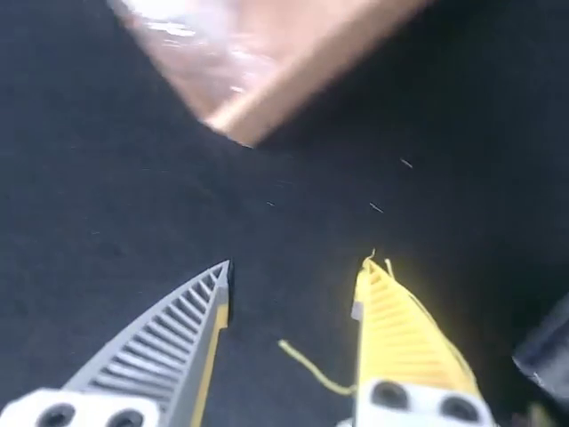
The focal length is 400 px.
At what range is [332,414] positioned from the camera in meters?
0.229

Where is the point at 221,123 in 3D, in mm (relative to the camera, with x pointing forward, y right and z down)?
(195, -25, -42)

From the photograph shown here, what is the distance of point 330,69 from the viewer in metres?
0.222

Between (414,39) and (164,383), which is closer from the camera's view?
(164,383)

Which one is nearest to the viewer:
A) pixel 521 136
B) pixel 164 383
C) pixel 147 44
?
pixel 164 383

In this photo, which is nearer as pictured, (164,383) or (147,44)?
(164,383)

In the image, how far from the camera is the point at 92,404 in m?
0.071

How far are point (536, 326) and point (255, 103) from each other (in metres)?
0.180

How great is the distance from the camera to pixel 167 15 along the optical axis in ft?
0.860

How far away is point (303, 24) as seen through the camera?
9.48 inches

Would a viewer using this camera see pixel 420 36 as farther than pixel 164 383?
Yes

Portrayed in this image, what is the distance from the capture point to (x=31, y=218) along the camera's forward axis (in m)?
0.282

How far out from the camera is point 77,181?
27.4 centimetres

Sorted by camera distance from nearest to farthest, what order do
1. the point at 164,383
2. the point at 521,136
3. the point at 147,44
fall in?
the point at 164,383 < the point at 521,136 < the point at 147,44

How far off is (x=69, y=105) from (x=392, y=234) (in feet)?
0.752

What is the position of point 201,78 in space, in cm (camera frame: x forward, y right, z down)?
(25.6, -4.6, -8.3)

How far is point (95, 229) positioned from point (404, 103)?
0.209m

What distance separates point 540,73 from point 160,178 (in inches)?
8.74

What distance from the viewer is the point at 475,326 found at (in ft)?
0.698

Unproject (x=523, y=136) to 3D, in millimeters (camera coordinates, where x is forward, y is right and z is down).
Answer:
(210, 129, -38)

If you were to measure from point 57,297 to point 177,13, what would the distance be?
0.204 m

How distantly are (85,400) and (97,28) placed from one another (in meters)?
0.272

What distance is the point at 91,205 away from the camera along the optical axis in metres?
0.271
